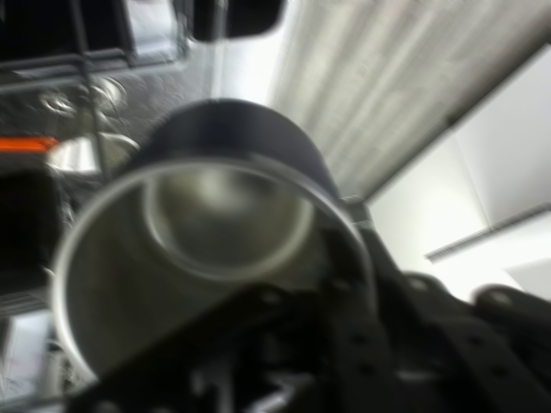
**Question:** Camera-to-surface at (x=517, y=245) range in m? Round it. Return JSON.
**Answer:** {"answer_m": 3.1}

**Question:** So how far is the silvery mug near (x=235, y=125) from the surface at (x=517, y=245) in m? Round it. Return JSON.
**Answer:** {"answer_m": 3.3}

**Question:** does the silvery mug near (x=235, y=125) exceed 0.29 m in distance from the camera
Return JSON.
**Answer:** {"answer": false}

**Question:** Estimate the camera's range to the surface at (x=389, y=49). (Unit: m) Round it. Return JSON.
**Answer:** {"answer_m": 2.5}

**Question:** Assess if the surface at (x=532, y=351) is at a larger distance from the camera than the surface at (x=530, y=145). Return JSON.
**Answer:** {"answer": false}

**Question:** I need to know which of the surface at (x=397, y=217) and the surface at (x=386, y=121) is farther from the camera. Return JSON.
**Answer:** {"answer": "surface at (x=397, y=217)"}

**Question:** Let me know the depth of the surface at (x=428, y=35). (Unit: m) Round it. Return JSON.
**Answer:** {"answer_m": 2.4}

